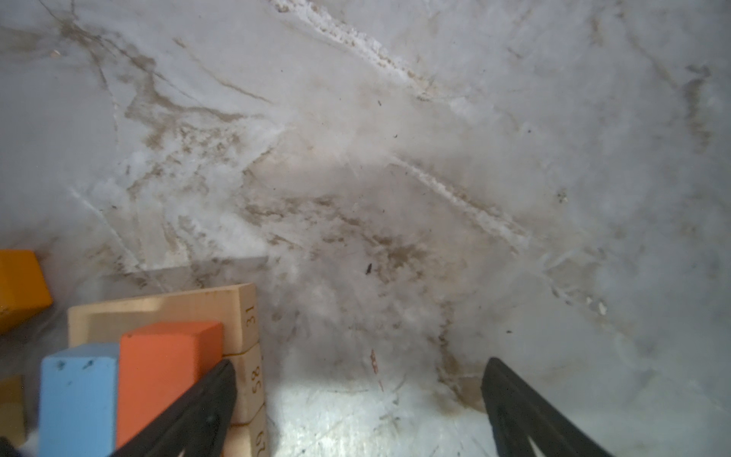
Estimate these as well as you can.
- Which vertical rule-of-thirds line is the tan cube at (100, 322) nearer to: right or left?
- left
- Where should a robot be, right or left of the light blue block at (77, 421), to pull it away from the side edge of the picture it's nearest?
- right
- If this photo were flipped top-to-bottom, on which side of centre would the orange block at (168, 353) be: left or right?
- left
